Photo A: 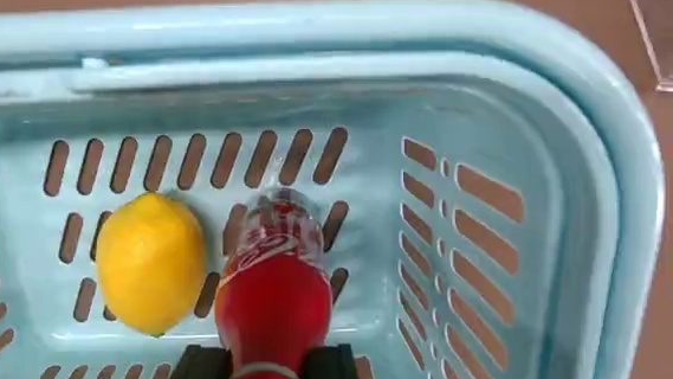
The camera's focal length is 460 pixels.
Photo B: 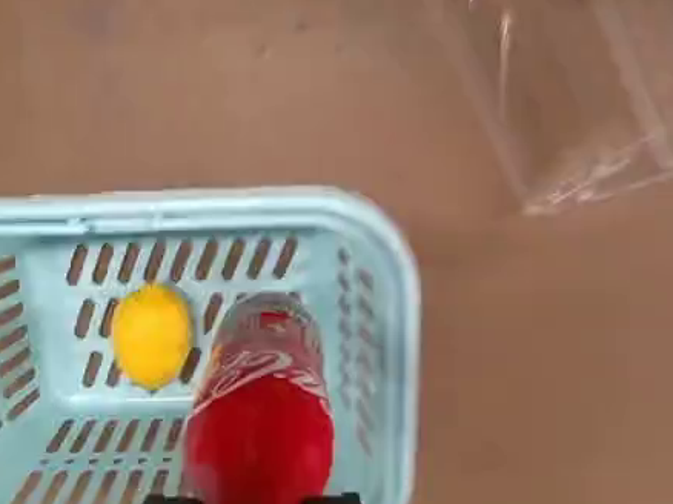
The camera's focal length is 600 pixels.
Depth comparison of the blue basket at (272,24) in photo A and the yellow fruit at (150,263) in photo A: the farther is the yellow fruit.
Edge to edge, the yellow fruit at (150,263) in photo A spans 6.2 cm.
